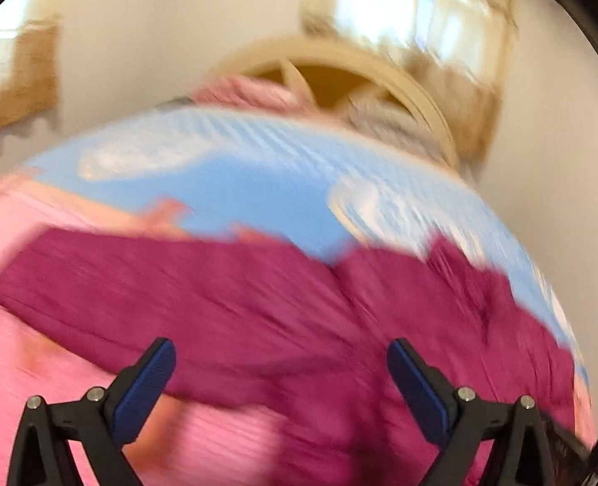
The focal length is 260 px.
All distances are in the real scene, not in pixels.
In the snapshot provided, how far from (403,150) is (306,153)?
706mm

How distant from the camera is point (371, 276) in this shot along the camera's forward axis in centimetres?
23.5

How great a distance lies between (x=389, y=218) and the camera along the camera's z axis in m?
0.423

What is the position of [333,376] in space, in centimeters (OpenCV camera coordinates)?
(2.3, 8.4, 14.6)

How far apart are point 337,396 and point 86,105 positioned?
187.9 cm

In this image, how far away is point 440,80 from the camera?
3.957 feet

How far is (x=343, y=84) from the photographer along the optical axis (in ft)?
4.443

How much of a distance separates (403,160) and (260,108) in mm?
675

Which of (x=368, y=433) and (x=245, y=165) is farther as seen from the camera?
(x=245, y=165)

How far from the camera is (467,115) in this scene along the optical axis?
1.246 m

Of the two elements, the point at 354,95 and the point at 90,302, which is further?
the point at 354,95

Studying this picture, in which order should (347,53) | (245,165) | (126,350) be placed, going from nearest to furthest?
(126,350) → (245,165) → (347,53)

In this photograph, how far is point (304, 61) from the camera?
1318mm

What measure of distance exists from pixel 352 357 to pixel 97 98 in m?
1.912

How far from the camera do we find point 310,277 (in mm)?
217

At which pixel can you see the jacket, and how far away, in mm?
(328, 315), 187 mm

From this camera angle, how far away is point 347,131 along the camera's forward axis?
109.4 centimetres

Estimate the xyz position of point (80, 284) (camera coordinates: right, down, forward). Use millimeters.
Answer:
(-186, 31, 158)
